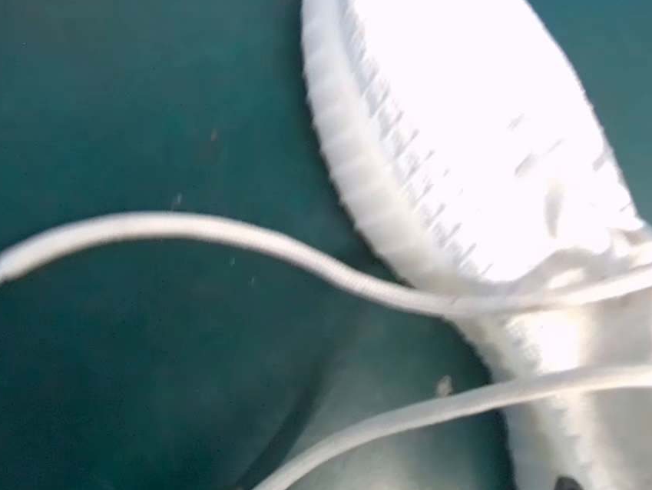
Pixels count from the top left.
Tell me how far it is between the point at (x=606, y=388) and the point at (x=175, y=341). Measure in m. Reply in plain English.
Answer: The real-world distance between the point at (x=606, y=388) and the point at (x=175, y=341) is approximately 0.104 metres.
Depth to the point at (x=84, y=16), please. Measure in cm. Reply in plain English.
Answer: The distance from the camera to the point at (x=84, y=16) is 13.9 centimetres.
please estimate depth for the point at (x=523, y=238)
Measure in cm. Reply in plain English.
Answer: Measured from the camera, the point at (x=523, y=238) is 12.1 centimetres away.
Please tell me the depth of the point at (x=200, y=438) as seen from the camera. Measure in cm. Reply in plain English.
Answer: The point at (x=200, y=438) sits 13.6 centimetres from the camera.
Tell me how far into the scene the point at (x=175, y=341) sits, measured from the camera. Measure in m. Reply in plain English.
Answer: The depth of the point at (x=175, y=341) is 0.137 metres.
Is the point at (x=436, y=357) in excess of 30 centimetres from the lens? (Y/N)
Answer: N
